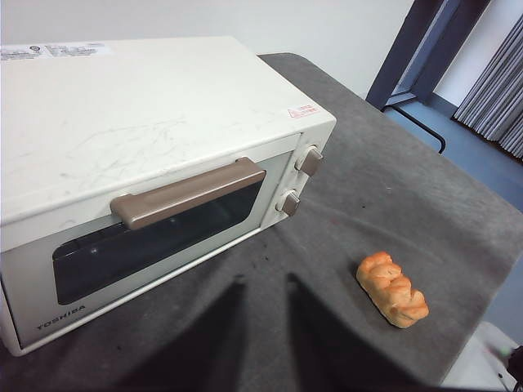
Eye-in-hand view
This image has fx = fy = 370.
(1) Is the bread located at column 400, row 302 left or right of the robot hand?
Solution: Hmm, right.
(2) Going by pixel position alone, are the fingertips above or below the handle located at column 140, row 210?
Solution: In the photo, the fingertips are below the handle located at column 140, row 210.
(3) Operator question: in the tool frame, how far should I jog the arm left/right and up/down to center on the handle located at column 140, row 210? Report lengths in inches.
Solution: To line the gripper up with the handle located at column 140, row 210 in its own frame, it should move 3.6 inches left and 1.2 inches down.
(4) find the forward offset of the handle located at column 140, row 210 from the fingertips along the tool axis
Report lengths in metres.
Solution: Still 0.140 metres.
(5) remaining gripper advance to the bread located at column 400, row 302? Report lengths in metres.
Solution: 0.304 metres from the fingertips.
